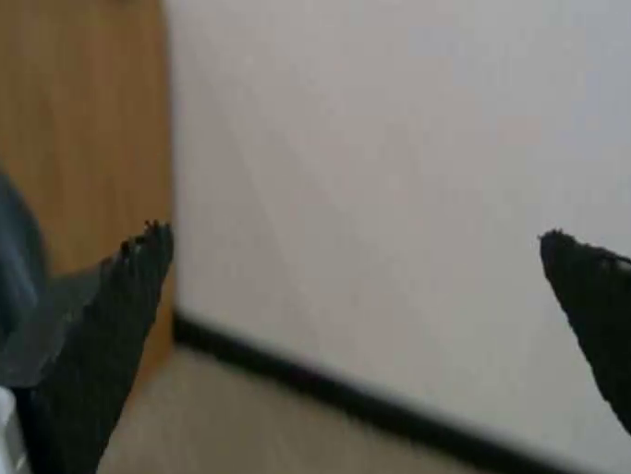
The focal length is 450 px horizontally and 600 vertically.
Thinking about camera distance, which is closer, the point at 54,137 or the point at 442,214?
the point at 54,137

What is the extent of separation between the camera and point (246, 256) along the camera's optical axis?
68.3 centimetres

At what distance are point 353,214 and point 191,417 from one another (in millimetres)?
332

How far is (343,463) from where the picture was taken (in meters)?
0.636

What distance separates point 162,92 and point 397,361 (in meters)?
0.435

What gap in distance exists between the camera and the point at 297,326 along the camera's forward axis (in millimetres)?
685

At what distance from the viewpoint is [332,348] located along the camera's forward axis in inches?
26.55

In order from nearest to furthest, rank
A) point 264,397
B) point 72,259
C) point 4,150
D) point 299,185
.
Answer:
point 4,150, point 72,259, point 299,185, point 264,397

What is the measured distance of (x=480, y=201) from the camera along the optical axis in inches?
21.10

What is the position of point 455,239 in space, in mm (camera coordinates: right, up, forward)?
(176, -3, 560)

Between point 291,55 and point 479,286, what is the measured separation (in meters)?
0.324

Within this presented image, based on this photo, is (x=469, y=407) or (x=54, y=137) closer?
(x=54, y=137)

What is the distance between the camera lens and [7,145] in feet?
1.411

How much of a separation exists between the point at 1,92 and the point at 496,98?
0.498 metres

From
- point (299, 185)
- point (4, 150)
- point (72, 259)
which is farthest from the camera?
point (299, 185)

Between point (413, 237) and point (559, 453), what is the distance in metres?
0.292

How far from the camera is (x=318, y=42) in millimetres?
555

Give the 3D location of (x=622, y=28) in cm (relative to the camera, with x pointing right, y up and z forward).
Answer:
(30.2, 15.4, 43.7)

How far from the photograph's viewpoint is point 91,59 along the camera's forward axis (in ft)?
1.652

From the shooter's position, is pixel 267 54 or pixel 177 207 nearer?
pixel 267 54

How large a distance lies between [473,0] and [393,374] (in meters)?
0.384

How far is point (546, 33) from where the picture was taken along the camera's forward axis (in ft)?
1.518

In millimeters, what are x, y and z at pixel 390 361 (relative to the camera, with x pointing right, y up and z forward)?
(108, -135, 644)
